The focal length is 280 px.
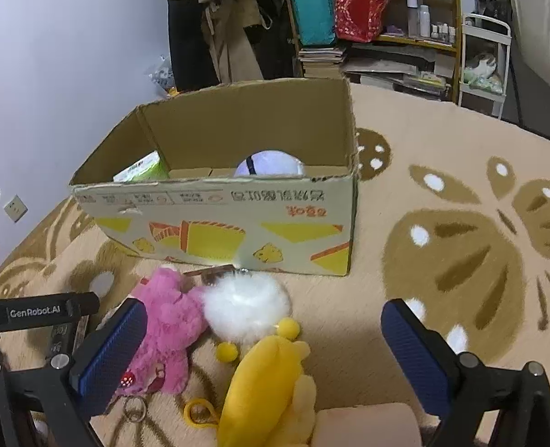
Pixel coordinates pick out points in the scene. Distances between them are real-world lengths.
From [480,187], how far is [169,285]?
0.343 meters

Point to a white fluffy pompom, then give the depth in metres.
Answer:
(247, 305), 0.186 metres

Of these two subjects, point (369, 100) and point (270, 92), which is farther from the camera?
point (369, 100)

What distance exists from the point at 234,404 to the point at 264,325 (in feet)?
0.252

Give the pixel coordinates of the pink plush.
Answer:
[170,328]

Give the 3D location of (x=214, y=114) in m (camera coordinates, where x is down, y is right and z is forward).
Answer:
(-0.119, -0.066, 0.285)

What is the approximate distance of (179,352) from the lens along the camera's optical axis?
0.186m

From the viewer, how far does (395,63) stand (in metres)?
0.937

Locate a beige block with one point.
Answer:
(365, 441)

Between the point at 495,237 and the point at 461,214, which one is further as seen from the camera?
the point at 461,214

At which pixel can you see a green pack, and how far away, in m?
[143,169], 0.244 m

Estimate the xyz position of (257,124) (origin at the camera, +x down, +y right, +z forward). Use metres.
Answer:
(-0.106, -0.018, 0.288)

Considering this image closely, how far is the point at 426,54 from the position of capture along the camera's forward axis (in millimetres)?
847

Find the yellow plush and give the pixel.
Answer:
(266, 396)

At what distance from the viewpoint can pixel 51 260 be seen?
12.65 inches

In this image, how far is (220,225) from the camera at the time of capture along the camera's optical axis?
0.200m

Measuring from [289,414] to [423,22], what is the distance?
49.09 inches

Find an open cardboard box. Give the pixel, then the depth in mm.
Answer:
(229, 214), 188 mm

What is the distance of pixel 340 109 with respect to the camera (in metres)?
0.255

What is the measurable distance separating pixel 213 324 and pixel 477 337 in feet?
0.679

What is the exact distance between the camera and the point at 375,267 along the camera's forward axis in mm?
228

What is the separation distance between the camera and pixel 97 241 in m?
0.307

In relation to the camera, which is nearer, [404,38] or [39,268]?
[39,268]
